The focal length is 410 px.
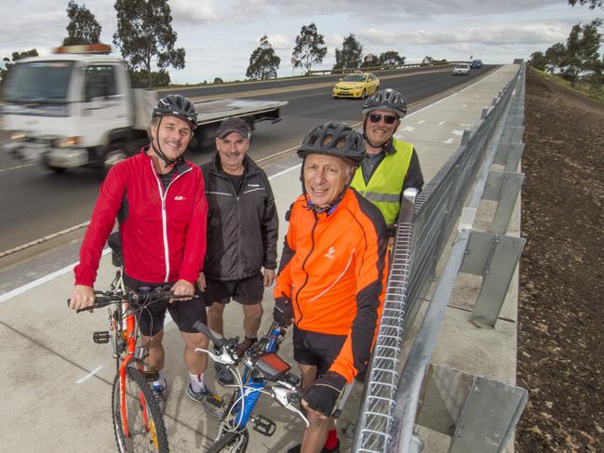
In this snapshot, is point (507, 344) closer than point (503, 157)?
Yes

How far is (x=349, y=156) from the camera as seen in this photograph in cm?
215

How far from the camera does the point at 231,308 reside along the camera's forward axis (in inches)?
178

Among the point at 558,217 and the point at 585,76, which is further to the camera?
the point at 585,76

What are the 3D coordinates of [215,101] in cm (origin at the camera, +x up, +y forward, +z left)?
(408, 1338, 283)

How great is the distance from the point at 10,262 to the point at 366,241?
528 cm

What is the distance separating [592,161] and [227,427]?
13.7 meters

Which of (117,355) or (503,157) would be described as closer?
(117,355)

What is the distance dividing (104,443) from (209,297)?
123cm

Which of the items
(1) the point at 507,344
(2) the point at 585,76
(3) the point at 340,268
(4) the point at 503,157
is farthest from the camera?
(2) the point at 585,76

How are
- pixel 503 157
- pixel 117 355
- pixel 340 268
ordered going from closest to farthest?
1. pixel 340 268
2. pixel 117 355
3. pixel 503 157

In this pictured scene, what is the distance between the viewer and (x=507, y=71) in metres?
58.5

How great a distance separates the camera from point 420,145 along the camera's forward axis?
12445 millimetres

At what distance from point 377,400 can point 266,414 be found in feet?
7.51

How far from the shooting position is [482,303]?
13.1ft

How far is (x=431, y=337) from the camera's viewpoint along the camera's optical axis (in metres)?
1.66

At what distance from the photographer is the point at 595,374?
12.9 feet

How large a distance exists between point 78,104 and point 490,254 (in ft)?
24.5

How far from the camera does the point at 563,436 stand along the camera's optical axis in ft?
10.3

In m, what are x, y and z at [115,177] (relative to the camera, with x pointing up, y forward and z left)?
(0.31, 2.55, 1.16)

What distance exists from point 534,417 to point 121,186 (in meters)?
3.57

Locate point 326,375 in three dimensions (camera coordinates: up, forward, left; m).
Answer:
(-0.68, 1.86, -0.11)

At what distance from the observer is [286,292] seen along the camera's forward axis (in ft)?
8.41
